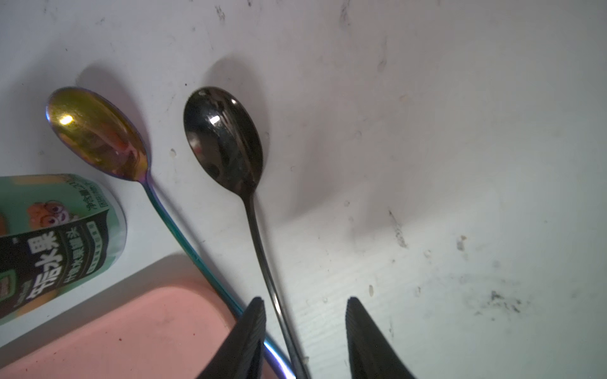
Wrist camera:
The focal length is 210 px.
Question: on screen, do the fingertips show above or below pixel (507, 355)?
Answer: above

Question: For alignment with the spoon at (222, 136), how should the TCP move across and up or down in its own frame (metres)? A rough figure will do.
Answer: left by 0.04; up by 0.06

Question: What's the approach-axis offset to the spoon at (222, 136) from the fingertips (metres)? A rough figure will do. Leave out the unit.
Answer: 0.04

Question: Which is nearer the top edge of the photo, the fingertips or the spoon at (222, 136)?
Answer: the spoon at (222, 136)

